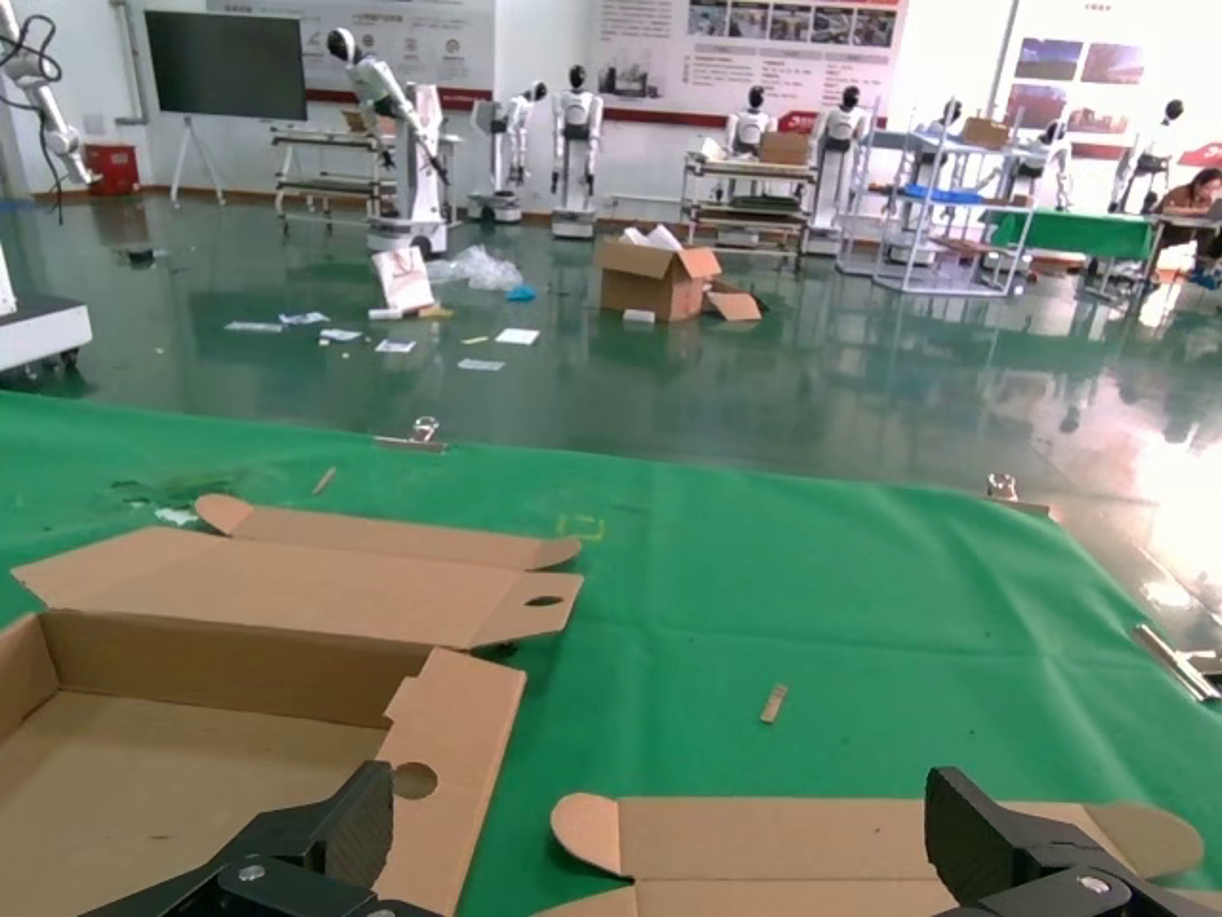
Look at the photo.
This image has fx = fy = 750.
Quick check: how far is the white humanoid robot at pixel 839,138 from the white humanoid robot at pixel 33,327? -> About 502.4 centimeters
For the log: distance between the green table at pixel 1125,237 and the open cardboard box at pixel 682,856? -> About 562.3 centimeters
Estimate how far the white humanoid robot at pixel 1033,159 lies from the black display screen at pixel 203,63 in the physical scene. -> About 624.5 centimeters
